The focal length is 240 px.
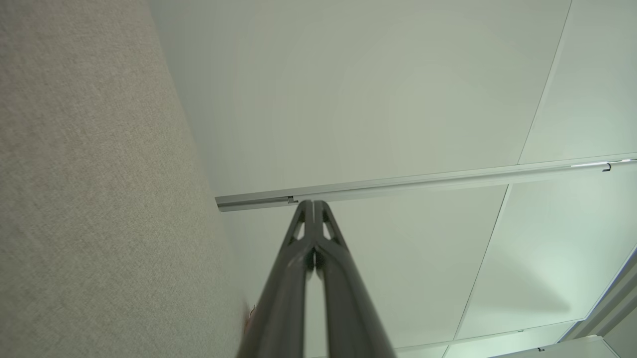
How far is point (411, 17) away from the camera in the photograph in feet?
1.446

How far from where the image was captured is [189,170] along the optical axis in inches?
12.58

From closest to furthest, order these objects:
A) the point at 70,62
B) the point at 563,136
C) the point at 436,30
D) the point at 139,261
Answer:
the point at 70,62
the point at 139,261
the point at 436,30
the point at 563,136

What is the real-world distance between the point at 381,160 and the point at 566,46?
43.4 centimetres

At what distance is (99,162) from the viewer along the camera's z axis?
0.172 metres

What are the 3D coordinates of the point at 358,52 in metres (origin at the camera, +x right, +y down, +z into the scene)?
(0.077, -0.231, 0.463)

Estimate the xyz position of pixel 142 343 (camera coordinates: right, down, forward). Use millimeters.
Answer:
(-143, 139, 193)

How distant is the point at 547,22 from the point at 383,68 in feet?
1.070

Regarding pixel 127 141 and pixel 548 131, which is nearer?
pixel 127 141

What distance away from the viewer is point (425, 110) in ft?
1.721

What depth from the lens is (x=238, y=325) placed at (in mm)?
456

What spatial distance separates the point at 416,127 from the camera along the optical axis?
0.540 meters

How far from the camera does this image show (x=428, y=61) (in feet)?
1.559

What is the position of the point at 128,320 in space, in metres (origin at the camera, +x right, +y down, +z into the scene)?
(-0.145, 0.113, 0.182)

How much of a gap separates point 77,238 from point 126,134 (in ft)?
0.301

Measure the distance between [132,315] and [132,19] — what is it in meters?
0.265

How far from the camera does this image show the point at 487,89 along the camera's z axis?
505 millimetres

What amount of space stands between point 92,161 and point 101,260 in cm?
6.9

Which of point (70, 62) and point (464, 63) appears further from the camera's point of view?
point (464, 63)

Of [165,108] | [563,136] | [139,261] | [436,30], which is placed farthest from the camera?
[563,136]

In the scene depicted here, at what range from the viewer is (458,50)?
1.532 ft

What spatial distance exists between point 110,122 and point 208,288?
248 millimetres

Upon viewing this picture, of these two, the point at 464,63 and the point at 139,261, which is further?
the point at 464,63
